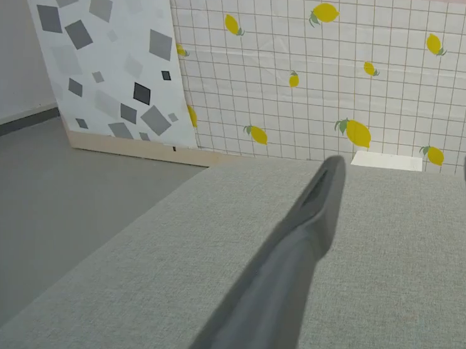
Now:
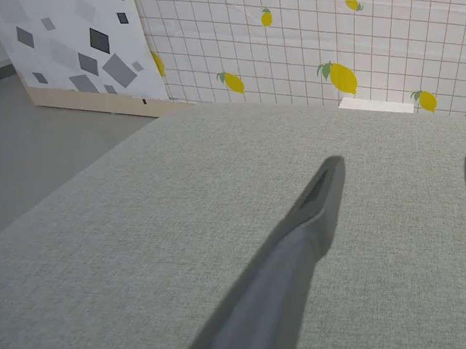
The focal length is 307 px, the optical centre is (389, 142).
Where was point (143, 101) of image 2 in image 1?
[173, 148]
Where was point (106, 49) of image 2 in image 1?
[146, 101]
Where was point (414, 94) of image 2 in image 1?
[423, 149]
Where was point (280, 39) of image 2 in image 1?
[304, 98]
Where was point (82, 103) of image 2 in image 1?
[116, 147]
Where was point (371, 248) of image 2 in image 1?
[387, 288]
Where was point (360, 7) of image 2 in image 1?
[376, 73]
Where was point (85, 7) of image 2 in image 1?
[134, 64]
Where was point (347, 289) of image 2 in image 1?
[368, 321]
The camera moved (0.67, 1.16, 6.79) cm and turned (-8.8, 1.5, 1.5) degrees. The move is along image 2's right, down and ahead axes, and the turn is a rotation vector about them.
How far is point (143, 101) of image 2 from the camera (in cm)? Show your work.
In image 1: (173, 148)
Lens distortion: too large to triangulate
Depth by eye ≈ 98.9 cm
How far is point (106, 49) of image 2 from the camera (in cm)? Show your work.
In image 1: (146, 101)
Lens distortion: too large to triangulate
Depth by eye ≈ 89.4 cm
